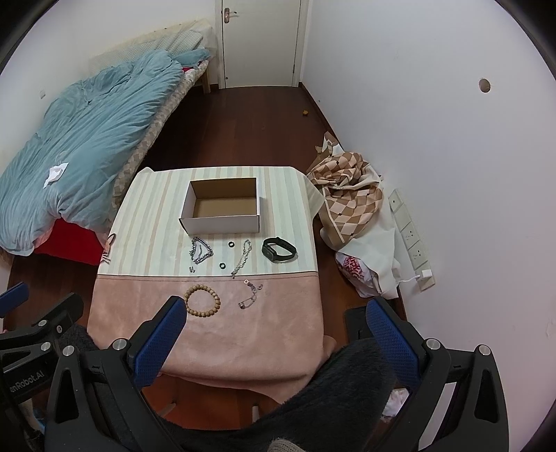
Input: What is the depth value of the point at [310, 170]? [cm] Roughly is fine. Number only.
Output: 112
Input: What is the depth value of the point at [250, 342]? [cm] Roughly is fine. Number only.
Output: 39
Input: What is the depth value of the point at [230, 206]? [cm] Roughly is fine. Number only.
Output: 55
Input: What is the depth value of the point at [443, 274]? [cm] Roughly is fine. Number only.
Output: 57
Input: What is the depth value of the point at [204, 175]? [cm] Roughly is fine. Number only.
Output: 61
